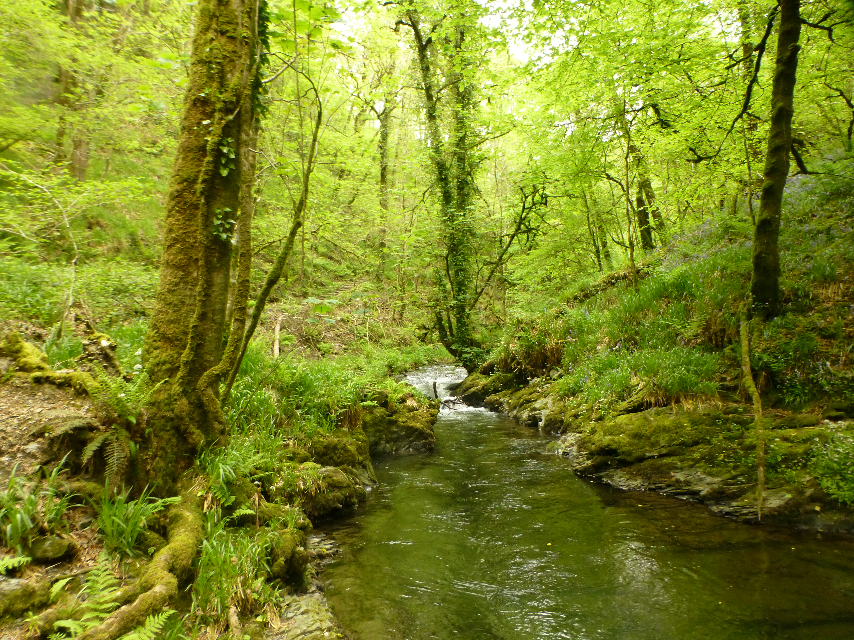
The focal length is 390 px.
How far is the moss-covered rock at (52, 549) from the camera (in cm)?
240.2
